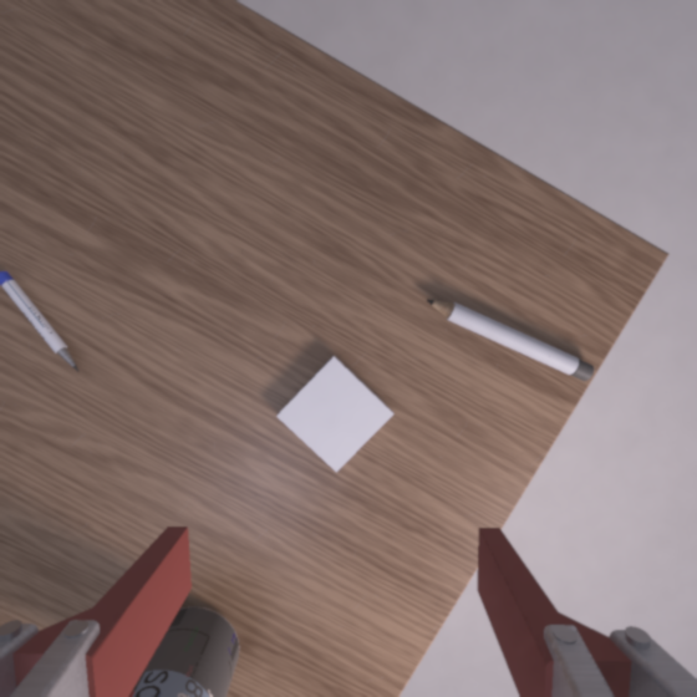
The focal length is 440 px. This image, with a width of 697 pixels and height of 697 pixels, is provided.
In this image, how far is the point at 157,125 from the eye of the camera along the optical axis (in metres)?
0.300

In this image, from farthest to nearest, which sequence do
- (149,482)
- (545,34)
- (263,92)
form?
(545,34) > (149,482) > (263,92)

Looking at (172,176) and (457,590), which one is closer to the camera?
(172,176)

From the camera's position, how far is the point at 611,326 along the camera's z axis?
31.2 cm

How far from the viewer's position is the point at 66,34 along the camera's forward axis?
0.295 m

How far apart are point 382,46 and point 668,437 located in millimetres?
1303

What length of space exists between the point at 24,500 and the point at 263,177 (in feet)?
0.968

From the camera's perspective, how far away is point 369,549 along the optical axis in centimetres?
32.6

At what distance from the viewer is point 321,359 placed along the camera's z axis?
0.314m

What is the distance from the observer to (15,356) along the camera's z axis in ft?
1.029

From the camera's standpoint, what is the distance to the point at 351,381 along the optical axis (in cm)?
30.6

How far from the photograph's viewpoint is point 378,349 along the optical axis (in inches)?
12.33

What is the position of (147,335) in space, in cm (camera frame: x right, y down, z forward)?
(-14.4, -0.9, 31.2)

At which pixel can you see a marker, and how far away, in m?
(514, 340), 0.300 m

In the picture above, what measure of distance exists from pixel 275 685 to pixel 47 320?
32.2cm

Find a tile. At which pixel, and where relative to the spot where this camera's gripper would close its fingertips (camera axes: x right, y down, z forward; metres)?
(335, 413), offset (-0.004, -0.023, 0.165)

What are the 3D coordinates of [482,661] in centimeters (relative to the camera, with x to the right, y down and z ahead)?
(38.9, 90.9, 126.5)

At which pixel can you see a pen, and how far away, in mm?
(35,318), 303 mm

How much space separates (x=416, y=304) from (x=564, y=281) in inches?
4.18

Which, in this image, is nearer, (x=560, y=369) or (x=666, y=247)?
(x=560, y=369)
